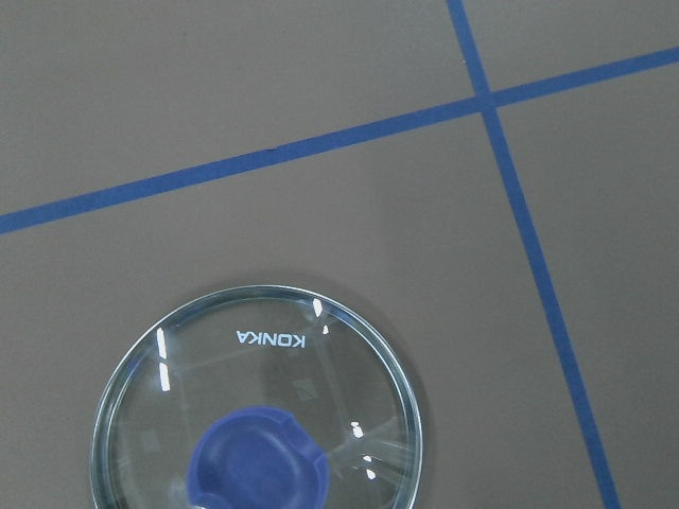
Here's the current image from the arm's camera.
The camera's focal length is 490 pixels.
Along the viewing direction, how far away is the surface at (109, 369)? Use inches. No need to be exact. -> 11 in or so.
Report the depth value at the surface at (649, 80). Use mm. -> Roughly 317 mm from the viewpoint.
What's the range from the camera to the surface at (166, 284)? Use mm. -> 275 mm.
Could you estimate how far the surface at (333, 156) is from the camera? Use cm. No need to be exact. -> 29 cm from the camera.
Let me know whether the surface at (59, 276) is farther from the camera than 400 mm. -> No
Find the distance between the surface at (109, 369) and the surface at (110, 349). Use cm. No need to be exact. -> ~1 cm
